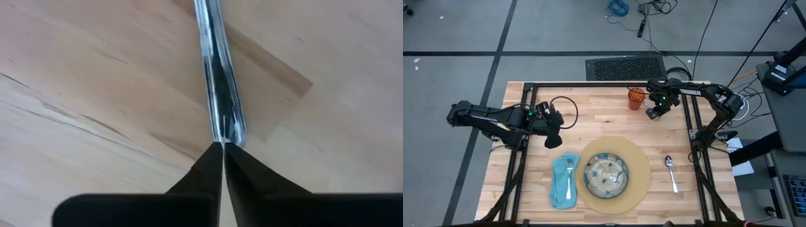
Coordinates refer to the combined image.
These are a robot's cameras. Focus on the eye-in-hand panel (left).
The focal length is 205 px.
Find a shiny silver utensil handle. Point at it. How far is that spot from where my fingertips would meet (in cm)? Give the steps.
Where the fingertips would meet: at (222, 150), depth ≈ 10.9 cm
Shiny silver utensil handle: at (219, 82), depth ≈ 11.3 cm
Forward = object depth - fingertip depth = 11.3 - 10.9 = 0.4 cm
Right of the fingertips ≈ -0.1 cm
Down from the fingertips ≈ -3.7 cm
Distance = sqrt(forward^2 + right^2 + down^2) = sqrt(0.4^2 + (-0.1)^2 + (-3.7)^2) = 3.7 cm
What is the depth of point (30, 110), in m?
0.13
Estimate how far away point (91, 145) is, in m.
0.14
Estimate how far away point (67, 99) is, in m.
0.12
